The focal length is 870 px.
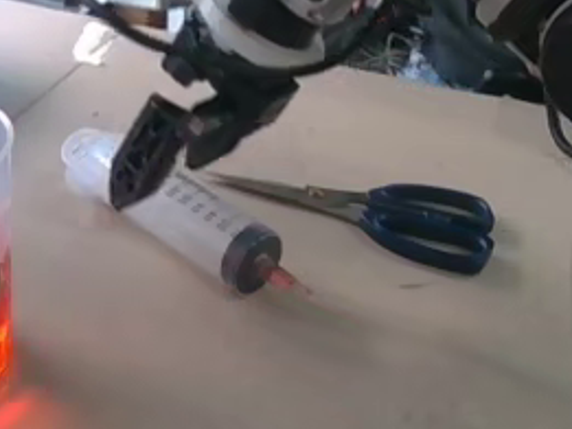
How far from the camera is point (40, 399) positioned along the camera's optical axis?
0.323m

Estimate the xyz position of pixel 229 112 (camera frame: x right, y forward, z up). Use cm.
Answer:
(-2.6, 38.9, 4.5)

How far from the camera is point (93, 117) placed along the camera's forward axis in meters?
0.539

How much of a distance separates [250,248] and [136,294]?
0.056 m

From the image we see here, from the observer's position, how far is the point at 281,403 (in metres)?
0.345

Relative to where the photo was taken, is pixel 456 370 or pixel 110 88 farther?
pixel 110 88

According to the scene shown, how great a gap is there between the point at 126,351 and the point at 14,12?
0.415m

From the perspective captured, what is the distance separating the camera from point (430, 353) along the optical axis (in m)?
0.392

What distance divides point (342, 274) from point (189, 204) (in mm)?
84

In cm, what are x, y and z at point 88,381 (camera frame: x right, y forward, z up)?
(-7.8, 33.6, -6.6)

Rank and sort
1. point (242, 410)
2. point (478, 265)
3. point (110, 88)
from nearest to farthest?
1. point (242, 410)
2. point (478, 265)
3. point (110, 88)

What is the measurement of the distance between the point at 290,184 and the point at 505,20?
0.567 feet

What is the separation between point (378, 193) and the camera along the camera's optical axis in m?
0.491

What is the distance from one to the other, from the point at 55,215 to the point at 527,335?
23.7 cm

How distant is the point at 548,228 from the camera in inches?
19.90

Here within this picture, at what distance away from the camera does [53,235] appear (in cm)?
41.8

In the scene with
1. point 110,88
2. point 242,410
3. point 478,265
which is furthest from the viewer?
point 110,88

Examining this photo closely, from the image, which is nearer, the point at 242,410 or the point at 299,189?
the point at 242,410

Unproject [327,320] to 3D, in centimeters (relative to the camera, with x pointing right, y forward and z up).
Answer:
(1.9, 39.9, -4.9)

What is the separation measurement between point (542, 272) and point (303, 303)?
140mm

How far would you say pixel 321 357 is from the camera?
0.375m

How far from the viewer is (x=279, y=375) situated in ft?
1.180
